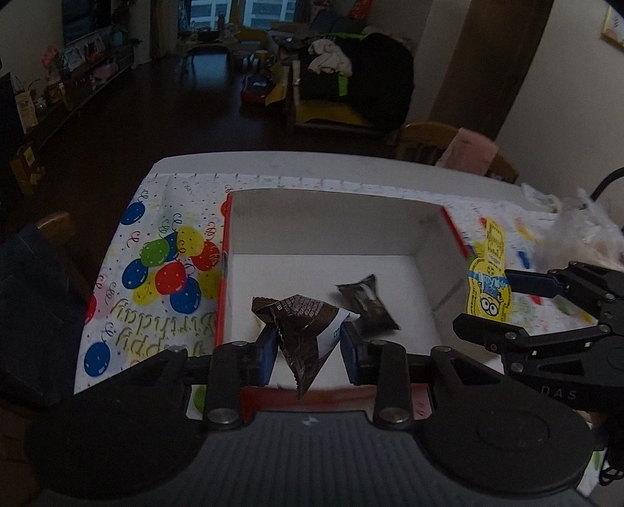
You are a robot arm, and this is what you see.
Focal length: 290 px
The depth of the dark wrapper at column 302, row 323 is 13.4cm.
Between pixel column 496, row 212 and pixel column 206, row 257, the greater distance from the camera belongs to pixel column 496, row 212.
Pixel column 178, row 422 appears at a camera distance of 5.3cm.
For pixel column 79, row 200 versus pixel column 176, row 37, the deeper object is pixel column 176, row 37.
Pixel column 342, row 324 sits 13.8cm from the camera.
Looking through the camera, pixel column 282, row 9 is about 327.8cm away.
